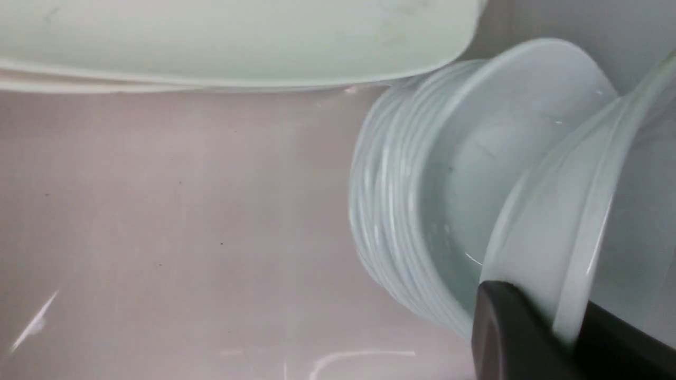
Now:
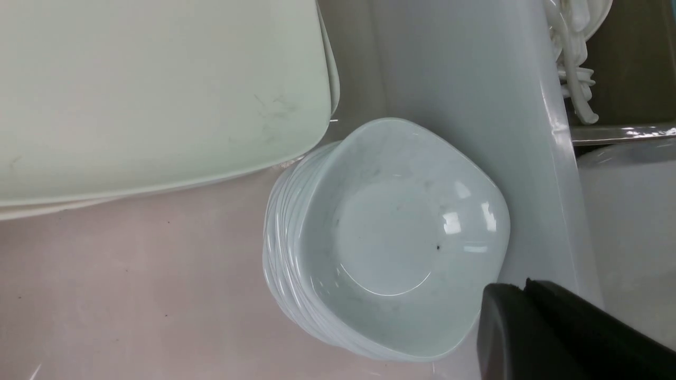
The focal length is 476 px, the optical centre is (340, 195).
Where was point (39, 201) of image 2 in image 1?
[84, 73]
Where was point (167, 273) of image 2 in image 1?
[224, 193]
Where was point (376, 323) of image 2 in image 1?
hidden
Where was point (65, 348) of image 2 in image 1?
[95, 263]
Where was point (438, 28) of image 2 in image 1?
out of view
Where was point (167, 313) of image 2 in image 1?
[218, 240]
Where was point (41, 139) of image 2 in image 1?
out of view
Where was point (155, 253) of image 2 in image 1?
[212, 166]
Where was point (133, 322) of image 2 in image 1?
[178, 245]
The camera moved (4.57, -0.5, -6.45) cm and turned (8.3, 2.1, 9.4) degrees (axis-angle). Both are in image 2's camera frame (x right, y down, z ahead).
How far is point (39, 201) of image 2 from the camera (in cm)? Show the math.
In image 1: (84, 73)
Lens distortion: small
Without the rotation = (84, 73) rotated by (-8.3, -2.1, -9.4) degrees = (55, 187)
Disparity in x = 55 - 39 = 16 px
Pixels from centre = 55 - 340 = -285 px
Depth = (focal length * move right - pixels from centre * move ahead) / disparity = (476 * 4.57 - (-285) * (-6.45)) / 16 = (2175.32 - 1838.25) / 16 = 337.07 / 16 = 21.1 cm
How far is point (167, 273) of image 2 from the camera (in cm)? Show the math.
In image 1: (224, 193)
Lens distortion: small
Without the rotation = (224, 193) rotated by (-8.3, -2.1, -9.4) degrees = (211, 283)
Disparity in x = 211 - 167 = 44 px
Pixels from centre = 211 - 340 = -129 px
Depth = (focal length * move right - pixels from centre * move ahead) / disparity = (476 * 4.57 - (-129) * (-6.45)) / 44 = (2175.32 - 832.05) / 44 = 1343.27 / 44 = 30.5 cm
